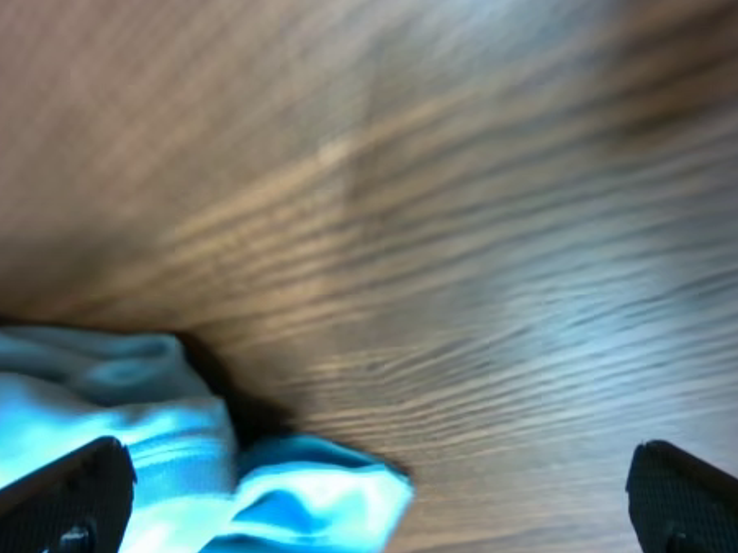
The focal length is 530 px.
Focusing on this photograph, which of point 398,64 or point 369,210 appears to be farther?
point 369,210

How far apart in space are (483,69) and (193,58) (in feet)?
0.269

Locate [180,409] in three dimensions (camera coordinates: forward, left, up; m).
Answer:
(0.174, 0.061, -0.043)

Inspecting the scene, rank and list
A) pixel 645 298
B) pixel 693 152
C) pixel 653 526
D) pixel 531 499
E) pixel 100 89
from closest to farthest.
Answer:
pixel 653 526, pixel 693 152, pixel 645 298, pixel 100 89, pixel 531 499

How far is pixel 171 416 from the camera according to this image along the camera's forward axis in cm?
17.2

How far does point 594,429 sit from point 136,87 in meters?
0.180

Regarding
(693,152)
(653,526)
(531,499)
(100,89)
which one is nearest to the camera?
(653,526)

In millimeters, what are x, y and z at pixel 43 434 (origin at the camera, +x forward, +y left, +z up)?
(173, 105, -51)

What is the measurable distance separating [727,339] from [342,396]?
0.414 ft

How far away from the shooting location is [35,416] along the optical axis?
17.5cm

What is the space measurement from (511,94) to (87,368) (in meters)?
0.180

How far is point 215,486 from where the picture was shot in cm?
17.5

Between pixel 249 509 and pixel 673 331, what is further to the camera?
pixel 249 509

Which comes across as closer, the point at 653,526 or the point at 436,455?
the point at 653,526

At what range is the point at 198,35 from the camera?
14.7cm

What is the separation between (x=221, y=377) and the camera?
0.722 feet

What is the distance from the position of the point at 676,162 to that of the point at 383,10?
7.9cm

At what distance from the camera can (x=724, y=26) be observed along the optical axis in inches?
4.20

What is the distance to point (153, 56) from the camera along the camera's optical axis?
0.155m

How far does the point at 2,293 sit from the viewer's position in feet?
0.796

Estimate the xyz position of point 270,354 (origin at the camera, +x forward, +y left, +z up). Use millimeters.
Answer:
(203, 37, -29)

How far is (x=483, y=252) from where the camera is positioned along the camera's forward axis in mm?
151
